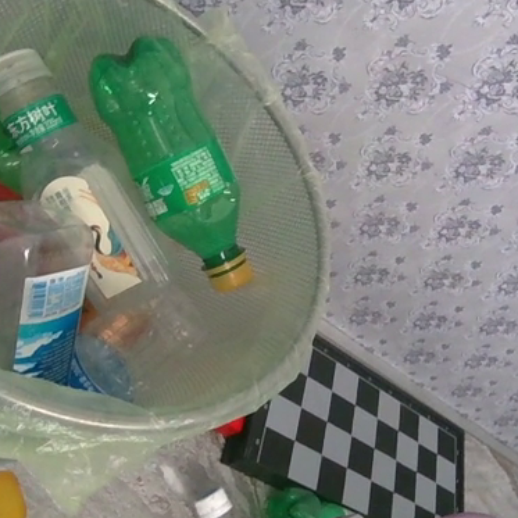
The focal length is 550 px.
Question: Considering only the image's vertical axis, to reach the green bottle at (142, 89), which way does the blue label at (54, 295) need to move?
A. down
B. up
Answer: B.

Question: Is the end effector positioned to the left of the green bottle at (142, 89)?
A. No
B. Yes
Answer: A.

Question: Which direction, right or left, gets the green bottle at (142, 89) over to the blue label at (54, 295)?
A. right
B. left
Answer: B.

